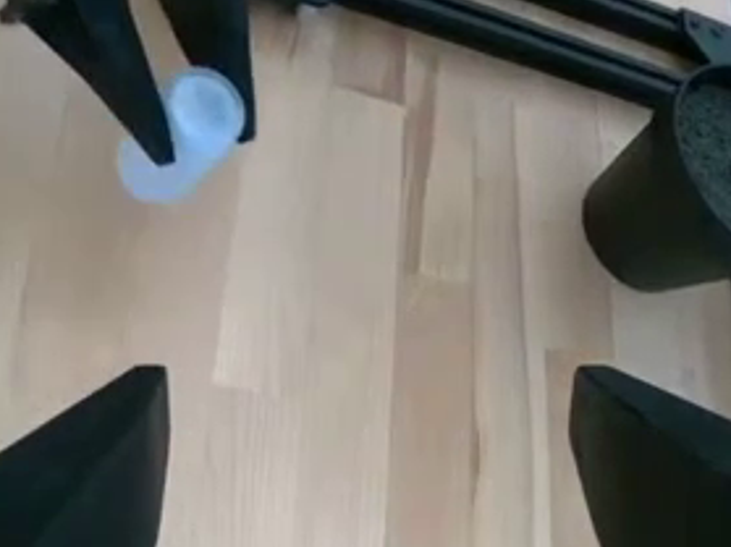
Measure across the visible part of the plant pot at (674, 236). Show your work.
Actual size ≈ 12.0 cm
Opposite edges: (697, 71), (727, 278)
Apparent size = sqrt((727 - 697)^2 + (278 - 71)^2) = 209 px
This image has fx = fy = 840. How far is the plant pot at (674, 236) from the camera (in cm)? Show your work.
Depth = focal length * actual size / apparent size = 840 * 12.0 / 209 = 48.2 cm
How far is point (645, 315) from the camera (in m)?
0.521
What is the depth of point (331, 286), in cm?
45.0
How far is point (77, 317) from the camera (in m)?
0.395
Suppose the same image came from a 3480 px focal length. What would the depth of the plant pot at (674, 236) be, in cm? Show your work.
Depth = focal length * actual size / apparent size = 3480 * 12.0 / 209 = 199.8 cm
